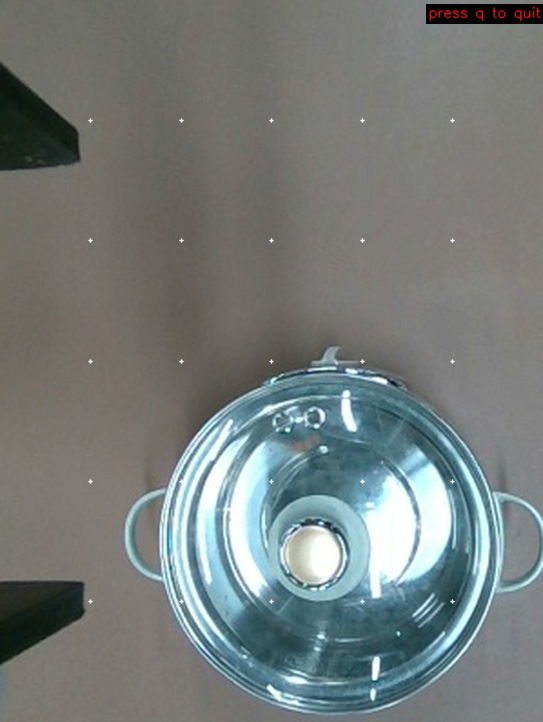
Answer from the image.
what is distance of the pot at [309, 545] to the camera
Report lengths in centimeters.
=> 44.5
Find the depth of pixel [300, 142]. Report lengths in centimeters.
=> 65.9
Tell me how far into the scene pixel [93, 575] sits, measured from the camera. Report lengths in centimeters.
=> 65.9
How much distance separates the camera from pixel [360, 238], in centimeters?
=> 64.0
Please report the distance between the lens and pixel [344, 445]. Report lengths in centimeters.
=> 57.6
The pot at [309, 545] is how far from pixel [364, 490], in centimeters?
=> 14.2
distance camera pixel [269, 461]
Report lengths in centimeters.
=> 57.9
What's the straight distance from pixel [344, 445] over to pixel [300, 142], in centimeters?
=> 28.3
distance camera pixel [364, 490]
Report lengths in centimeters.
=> 57.6
